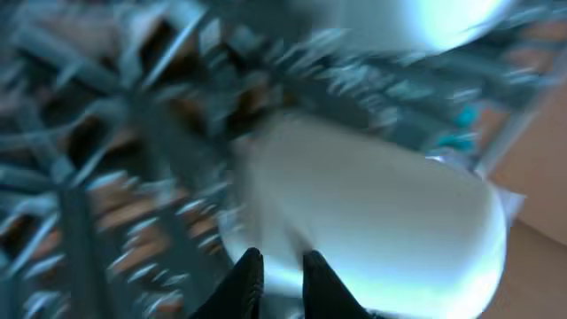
[INFO] the spot at pixel column 36, row 237 z-depth (cm): 13.6
[INFO] the spot at pixel column 520, row 226 vs the spot at pixel column 69, row 118 farther: spot at pixel column 520, row 226
[INFO] estimated depth of the spot at pixel column 39, row 66 (cm): 10.7
[INFO] spatial distance the spot at pixel column 46, row 73 to the spot at pixel column 39, row 66 (cm): 0.3
